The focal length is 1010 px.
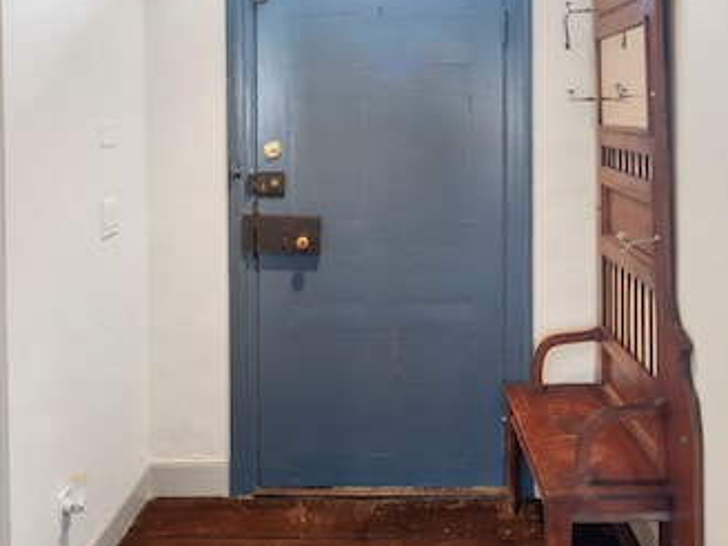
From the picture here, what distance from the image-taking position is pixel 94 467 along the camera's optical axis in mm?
3301

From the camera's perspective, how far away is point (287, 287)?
153 inches

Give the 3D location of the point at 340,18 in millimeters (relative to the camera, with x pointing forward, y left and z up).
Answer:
(3760, 86, 951)

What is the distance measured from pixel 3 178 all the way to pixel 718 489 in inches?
75.5

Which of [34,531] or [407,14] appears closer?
[34,531]

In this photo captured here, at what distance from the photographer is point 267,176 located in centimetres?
384

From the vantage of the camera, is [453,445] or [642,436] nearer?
[642,436]

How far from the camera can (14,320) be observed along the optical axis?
2605 mm

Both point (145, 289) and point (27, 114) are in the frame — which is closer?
point (27, 114)

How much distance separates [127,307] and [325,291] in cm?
73

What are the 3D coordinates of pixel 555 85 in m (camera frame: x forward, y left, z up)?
(3.74, -0.72, 0.70)

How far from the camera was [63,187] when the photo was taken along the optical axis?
2.95m

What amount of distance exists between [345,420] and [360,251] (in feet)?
2.15

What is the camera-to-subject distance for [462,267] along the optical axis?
3847 mm

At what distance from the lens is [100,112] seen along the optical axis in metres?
3.30

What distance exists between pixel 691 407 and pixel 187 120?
84.8 inches

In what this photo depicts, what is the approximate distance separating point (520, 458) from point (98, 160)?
1852mm

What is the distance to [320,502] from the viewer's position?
154 inches

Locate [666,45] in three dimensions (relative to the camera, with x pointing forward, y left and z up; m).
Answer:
(2.79, -0.85, 0.64)

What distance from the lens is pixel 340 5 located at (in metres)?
3.76

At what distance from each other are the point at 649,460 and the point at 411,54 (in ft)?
5.66
